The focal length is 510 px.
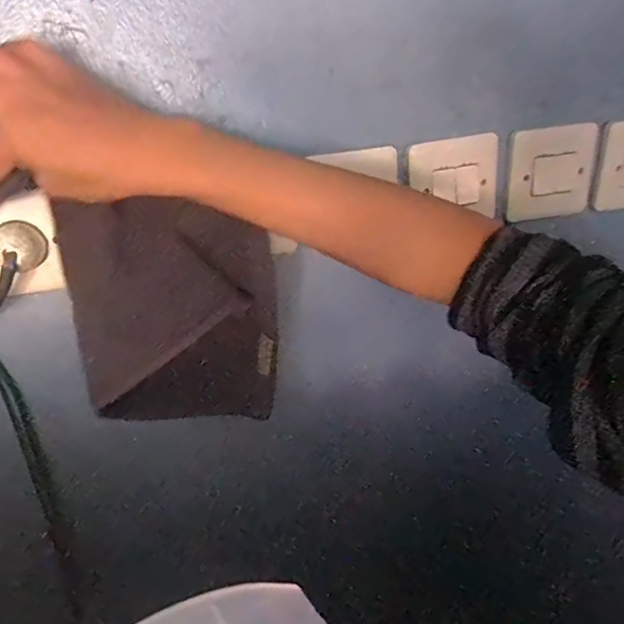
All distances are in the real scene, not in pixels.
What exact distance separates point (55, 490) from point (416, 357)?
348mm

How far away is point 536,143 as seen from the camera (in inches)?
16.95

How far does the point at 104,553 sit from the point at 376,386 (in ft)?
0.94

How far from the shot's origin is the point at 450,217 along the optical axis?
343 mm

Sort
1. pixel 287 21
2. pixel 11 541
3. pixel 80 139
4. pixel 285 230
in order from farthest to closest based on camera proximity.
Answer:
1. pixel 11 541
2. pixel 287 21
3. pixel 285 230
4. pixel 80 139

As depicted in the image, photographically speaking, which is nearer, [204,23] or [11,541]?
[204,23]

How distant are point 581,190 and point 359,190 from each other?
0.24m

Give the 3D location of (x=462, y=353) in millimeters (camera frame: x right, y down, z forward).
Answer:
(129, 36, 434)

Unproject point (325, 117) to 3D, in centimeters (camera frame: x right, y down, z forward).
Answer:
(1.1, -15.1, 39.2)

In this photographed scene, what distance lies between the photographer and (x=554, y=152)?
0.44 m

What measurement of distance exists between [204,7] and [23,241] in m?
0.21

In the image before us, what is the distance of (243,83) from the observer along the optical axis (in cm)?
37.8

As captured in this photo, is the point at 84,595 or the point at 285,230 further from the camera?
the point at 84,595

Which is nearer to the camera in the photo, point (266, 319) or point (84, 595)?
point (266, 319)

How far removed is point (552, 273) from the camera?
31.1 cm

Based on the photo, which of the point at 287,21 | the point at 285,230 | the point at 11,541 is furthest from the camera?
the point at 11,541

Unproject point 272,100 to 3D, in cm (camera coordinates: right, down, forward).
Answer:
(-3.0, -16.0, 38.4)

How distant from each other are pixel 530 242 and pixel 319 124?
18.2cm

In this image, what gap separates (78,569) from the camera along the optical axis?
45.0 centimetres

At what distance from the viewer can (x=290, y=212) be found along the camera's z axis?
0.33 metres

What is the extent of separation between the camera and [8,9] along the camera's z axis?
336mm

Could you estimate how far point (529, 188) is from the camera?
1.482 feet

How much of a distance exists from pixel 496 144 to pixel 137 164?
0.29 metres
